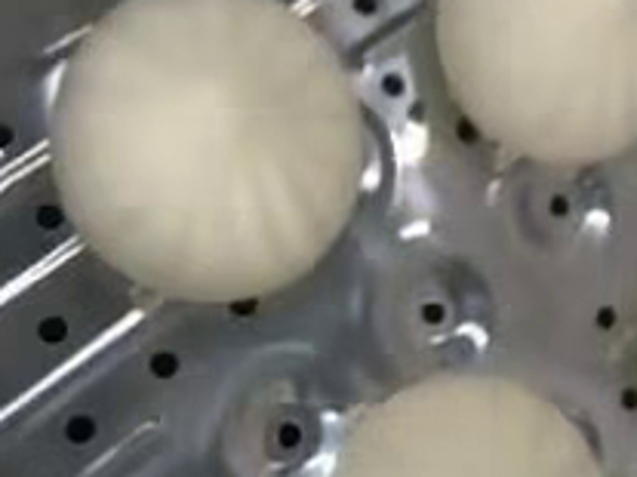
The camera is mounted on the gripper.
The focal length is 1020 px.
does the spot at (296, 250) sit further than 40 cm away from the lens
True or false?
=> False
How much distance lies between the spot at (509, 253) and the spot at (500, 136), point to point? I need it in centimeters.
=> Approximately 3 cm
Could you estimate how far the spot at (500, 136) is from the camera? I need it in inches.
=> Approximately 11 in
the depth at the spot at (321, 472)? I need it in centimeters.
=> Approximately 27 cm
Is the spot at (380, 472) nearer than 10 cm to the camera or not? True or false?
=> False
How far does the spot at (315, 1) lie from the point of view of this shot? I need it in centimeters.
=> Approximately 30 cm
